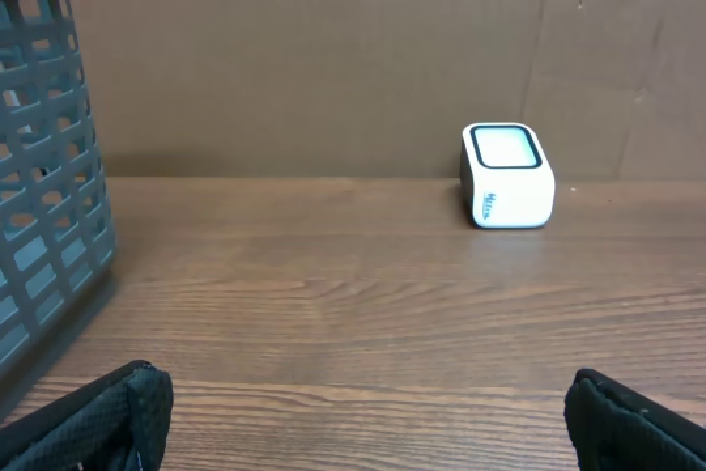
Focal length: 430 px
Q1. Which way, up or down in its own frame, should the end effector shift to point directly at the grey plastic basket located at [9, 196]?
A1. down

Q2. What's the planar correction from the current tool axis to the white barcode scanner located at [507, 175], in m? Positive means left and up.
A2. [-0.16, -0.07]

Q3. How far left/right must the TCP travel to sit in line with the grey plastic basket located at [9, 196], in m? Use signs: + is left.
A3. 0.23

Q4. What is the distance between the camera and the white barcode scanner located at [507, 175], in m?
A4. 0.46

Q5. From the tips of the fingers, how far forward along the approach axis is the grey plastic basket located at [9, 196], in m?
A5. 0.18

